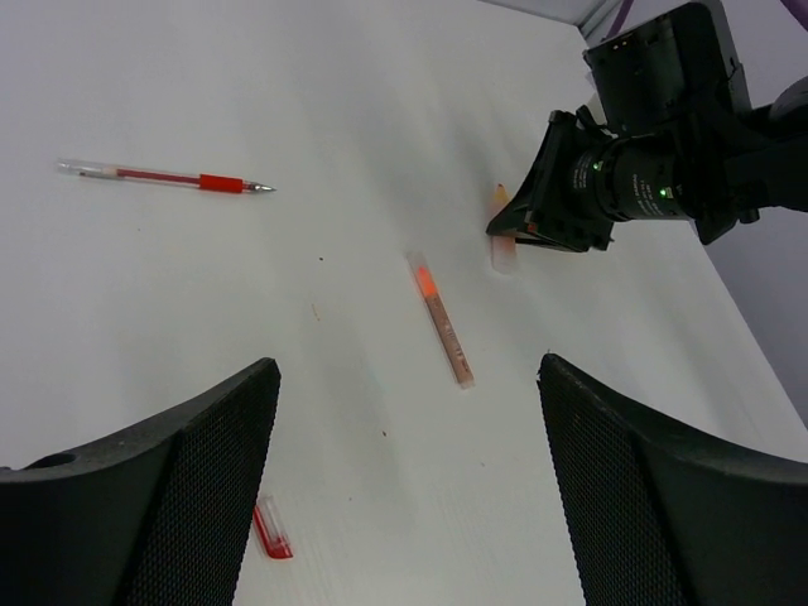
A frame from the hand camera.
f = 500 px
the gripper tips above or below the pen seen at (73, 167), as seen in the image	Below.
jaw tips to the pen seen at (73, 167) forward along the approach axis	19 cm.
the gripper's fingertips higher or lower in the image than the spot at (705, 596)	Higher.
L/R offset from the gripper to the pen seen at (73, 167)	Left by 21 cm.
